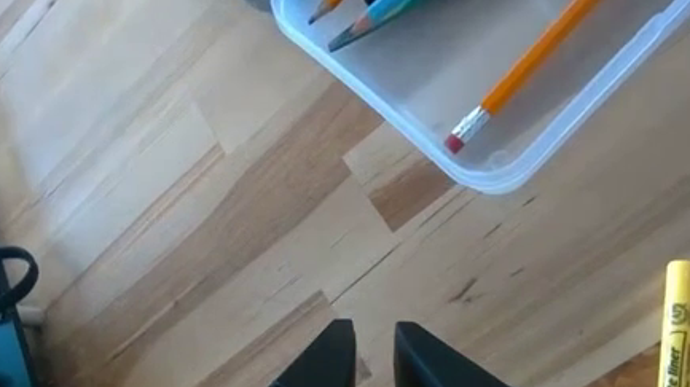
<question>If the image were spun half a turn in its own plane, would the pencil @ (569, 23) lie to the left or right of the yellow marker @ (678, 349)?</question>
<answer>right</answer>
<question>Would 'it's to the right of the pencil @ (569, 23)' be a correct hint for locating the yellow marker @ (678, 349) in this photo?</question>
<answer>yes</answer>
